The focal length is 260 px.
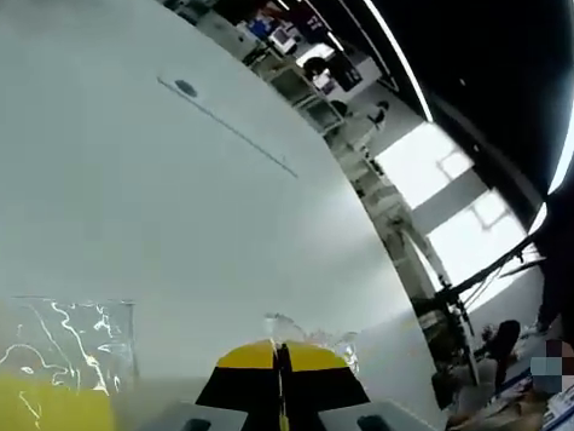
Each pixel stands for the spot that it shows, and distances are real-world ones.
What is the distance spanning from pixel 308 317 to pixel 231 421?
0.190 meters

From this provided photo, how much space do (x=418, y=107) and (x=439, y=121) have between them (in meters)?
0.675

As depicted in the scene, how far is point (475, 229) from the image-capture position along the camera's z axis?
3795 mm

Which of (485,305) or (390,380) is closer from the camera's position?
(390,380)

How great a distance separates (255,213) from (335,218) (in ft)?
0.844

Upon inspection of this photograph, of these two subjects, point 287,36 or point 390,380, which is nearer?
point 390,380

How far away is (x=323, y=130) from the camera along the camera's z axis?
3.052 metres

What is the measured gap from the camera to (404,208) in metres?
4.772

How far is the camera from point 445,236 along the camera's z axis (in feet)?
13.525

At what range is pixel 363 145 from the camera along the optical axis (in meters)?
3.529

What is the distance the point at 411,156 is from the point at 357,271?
215.00 inches

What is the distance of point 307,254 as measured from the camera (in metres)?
0.310

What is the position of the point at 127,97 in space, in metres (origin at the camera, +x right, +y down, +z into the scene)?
(-0.159, -0.120, 0.201)

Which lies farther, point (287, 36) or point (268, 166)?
point (287, 36)

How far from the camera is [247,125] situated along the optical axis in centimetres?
41.8

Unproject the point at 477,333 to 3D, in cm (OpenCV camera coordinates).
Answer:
(320.7, 193.2, 303.8)

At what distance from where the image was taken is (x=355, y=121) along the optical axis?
130.60 inches

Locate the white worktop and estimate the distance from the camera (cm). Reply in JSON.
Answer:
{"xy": [132, 173], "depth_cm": 16.3}
